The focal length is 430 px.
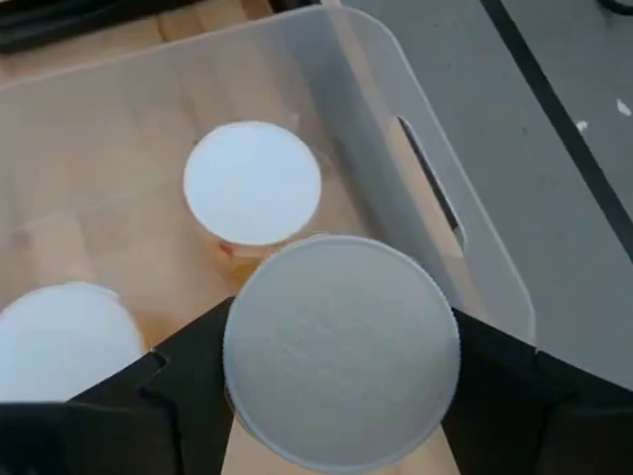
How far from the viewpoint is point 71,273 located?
0.190m

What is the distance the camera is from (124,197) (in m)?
0.203

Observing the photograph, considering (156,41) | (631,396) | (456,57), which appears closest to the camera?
(631,396)

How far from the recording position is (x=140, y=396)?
0.057m

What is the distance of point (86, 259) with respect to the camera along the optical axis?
0.192 meters

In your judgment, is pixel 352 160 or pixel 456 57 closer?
pixel 352 160

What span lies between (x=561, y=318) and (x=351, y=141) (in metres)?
1.140

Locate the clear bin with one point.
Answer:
[430, 172]

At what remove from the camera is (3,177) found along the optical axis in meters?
0.197

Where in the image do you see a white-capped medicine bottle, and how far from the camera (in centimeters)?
[340,351], 8.1 centimeters

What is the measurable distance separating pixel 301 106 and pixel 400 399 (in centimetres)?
16.6

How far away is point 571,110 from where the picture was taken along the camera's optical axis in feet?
4.372

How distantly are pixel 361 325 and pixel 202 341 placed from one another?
1.17 inches

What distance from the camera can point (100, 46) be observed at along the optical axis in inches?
8.78

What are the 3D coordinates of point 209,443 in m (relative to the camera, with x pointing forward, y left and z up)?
(0.074, 0.019, -0.037)

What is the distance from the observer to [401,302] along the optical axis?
82 millimetres

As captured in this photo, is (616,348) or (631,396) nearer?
(631,396)

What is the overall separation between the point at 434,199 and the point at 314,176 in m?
0.046

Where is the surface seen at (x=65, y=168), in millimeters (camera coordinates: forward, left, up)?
(203, 123, 34)
